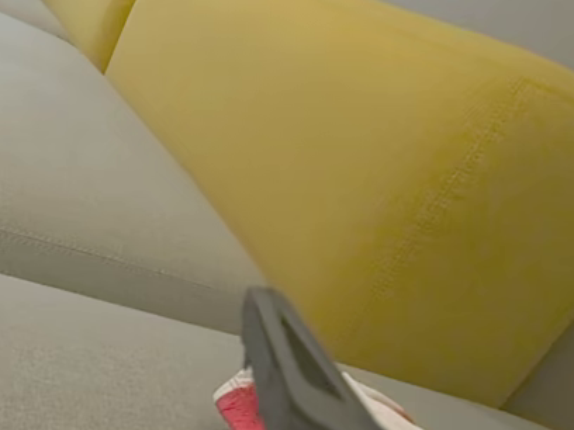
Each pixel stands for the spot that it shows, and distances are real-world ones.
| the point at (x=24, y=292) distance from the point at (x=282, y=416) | 38.5 cm |
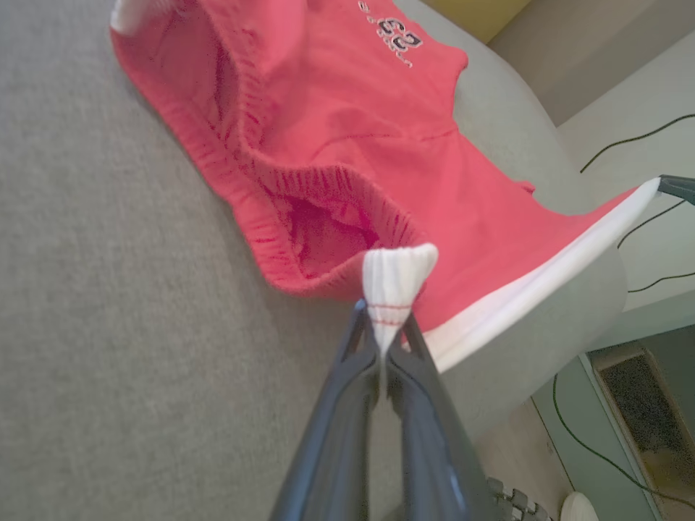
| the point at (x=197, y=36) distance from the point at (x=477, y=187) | 19.9 cm |
